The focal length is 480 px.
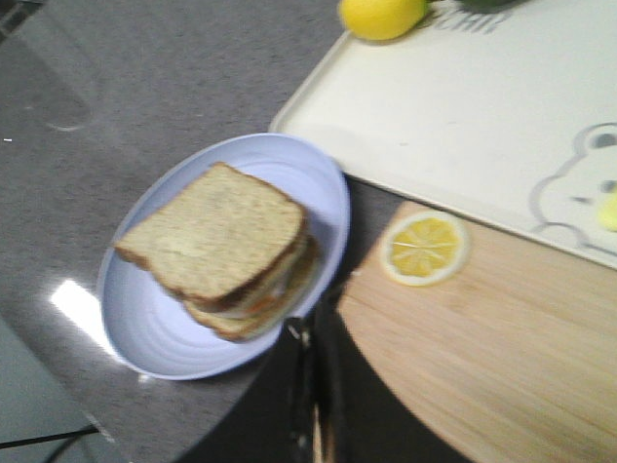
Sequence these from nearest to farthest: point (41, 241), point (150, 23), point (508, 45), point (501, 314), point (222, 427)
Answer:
point (222, 427) → point (501, 314) → point (508, 45) → point (41, 241) → point (150, 23)

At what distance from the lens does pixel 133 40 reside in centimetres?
68.8

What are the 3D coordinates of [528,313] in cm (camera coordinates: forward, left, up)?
(28.6, -12.9, -4.8)

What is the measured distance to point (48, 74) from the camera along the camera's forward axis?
73.9cm

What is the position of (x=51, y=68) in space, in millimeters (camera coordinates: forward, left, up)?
(745, 400, 253)

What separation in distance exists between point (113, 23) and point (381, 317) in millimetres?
670

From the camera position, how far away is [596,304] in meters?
0.275

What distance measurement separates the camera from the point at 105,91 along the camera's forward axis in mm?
640

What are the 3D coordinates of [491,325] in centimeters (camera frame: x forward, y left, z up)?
(29.0, -10.9, -5.6)

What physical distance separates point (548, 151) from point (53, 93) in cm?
66.2

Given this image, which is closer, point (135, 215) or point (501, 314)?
point (501, 314)

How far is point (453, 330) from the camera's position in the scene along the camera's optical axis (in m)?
0.297

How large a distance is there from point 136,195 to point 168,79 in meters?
0.180

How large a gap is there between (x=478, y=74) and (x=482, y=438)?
29.1cm

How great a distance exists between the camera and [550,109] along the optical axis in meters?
0.366

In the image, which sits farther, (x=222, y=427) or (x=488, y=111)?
(x=488, y=111)

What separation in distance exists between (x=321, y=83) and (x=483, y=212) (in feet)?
0.739

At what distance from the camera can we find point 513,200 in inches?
13.37

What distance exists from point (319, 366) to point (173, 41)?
640 millimetres

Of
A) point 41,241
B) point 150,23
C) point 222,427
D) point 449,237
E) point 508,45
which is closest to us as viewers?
point 222,427

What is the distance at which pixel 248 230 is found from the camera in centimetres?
34.0

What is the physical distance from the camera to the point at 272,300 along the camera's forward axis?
13.32 inches

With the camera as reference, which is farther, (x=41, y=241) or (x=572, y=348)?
(x=41, y=241)
